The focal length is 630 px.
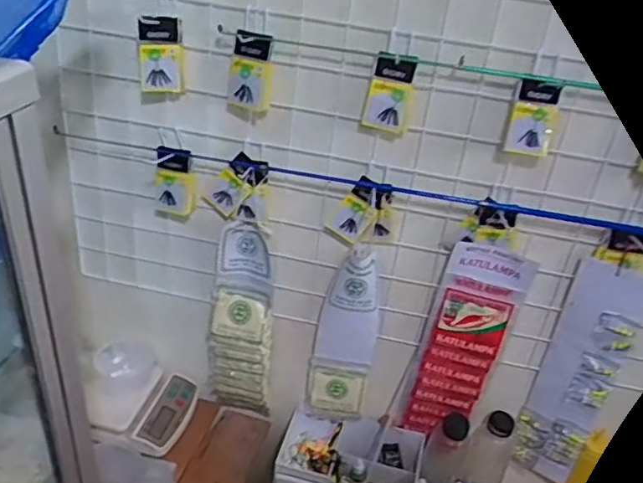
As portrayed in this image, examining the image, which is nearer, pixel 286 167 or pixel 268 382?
pixel 286 167

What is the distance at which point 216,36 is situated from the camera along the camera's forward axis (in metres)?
0.780

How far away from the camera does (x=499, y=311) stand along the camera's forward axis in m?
0.880

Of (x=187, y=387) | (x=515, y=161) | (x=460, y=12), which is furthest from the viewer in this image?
(x=187, y=387)

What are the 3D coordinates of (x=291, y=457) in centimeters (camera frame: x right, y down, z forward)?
(-4.7, 34.5, 100.5)

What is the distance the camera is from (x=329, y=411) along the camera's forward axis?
1.043m

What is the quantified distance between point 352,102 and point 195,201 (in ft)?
0.874

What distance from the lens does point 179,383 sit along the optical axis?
42.49 inches

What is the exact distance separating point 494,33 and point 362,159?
0.229 m

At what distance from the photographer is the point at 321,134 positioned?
2.707ft

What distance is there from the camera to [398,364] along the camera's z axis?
3.241ft

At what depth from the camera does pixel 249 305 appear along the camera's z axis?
97.0 cm

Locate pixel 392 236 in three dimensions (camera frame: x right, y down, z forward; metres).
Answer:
(0.099, -0.007, 0.884)

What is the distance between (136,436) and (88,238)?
1.044 feet

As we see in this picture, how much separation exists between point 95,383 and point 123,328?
108 mm

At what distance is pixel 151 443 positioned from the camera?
3.172ft

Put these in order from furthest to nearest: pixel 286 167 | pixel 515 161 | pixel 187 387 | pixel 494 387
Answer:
pixel 187 387
pixel 494 387
pixel 286 167
pixel 515 161

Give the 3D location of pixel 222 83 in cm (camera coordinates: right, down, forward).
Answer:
(-13.0, -20.7, 82.5)

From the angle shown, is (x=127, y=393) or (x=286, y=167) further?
(x=127, y=393)

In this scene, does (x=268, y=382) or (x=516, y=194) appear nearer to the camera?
(x=516, y=194)

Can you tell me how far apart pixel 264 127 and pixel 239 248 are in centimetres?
19.6

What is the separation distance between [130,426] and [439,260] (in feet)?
1.817

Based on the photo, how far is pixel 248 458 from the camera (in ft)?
3.338
